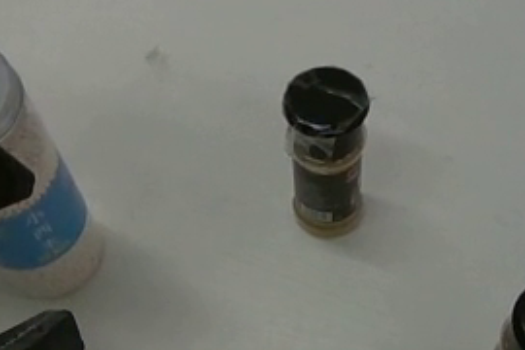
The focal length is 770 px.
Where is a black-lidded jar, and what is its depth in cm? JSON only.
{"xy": [323, 98], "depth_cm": 35.6}
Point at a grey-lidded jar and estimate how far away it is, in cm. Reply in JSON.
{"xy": [47, 244], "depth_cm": 38.1}
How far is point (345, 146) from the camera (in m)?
0.362
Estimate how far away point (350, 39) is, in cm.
50.9
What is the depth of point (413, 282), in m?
0.423
